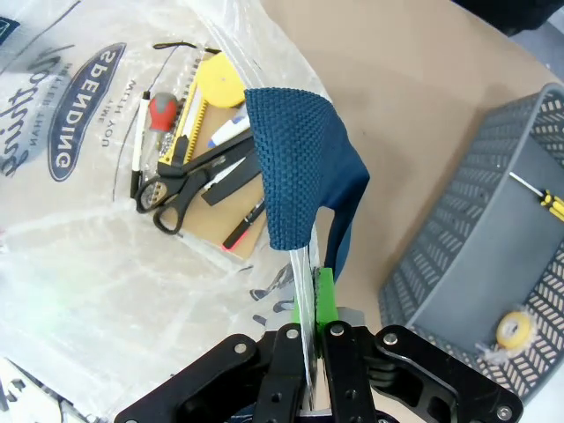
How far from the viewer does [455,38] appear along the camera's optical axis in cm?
27.6

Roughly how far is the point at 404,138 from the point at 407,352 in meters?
0.271

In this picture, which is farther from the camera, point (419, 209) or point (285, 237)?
point (419, 209)

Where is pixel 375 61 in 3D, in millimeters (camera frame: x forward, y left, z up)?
(300, -104, 169)

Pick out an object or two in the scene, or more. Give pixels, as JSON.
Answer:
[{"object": "tape roll", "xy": [510, 330]}]

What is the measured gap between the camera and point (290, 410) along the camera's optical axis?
7.4 centimetres

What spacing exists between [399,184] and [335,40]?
0.169 meters

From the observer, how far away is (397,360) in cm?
8.9

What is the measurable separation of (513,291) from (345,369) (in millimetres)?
359

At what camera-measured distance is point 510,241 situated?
309 mm

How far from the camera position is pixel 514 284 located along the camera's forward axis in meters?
0.314

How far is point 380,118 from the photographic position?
310mm

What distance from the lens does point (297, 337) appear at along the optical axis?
0.104 meters

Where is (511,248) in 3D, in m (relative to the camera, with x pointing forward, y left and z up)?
(0.310, -0.278, -0.033)

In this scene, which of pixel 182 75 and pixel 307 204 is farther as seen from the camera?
pixel 182 75

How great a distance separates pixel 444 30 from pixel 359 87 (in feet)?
0.411

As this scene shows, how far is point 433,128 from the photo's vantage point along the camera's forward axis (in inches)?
11.89
